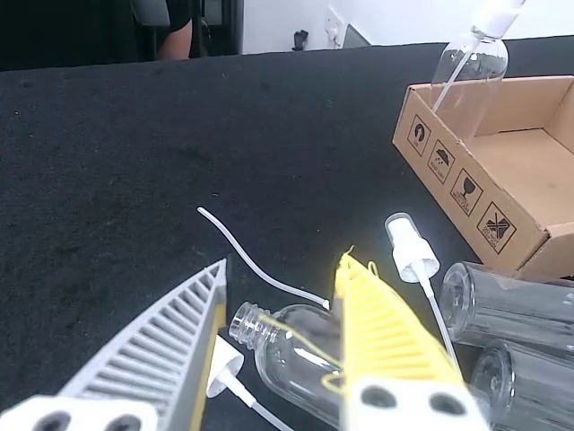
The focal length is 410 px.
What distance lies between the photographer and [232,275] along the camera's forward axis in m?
0.250

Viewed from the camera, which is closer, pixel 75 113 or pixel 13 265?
pixel 13 265

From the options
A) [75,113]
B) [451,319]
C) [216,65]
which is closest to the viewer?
[451,319]

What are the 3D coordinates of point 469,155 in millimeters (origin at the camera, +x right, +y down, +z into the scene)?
(127, -35, 269)

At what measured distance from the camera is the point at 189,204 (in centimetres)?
29.0

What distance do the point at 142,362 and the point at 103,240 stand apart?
0.195 meters

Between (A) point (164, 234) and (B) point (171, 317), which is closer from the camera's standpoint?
(B) point (171, 317)

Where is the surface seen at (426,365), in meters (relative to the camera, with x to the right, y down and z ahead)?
(0.032, 0.033, 0.086)

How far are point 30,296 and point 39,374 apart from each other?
50 millimetres

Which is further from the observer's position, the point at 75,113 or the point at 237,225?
the point at 75,113

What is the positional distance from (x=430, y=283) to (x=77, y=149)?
0.921 feet

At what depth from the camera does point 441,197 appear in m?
0.305

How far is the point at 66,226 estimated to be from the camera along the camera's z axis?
26.9cm

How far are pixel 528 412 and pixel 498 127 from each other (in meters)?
0.268

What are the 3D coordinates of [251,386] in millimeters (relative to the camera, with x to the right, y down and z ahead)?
(-12, 88, 202)

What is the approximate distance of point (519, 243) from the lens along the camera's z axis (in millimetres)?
238

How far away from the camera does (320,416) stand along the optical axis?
19.2 centimetres

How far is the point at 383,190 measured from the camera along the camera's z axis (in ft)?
1.034

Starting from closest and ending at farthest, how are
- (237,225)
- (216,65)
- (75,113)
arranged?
(237,225) < (75,113) < (216,65)

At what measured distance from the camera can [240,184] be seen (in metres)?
0.308

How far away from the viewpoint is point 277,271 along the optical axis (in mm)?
253

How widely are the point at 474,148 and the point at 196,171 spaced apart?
239 millimetres

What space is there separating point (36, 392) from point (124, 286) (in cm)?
6.7
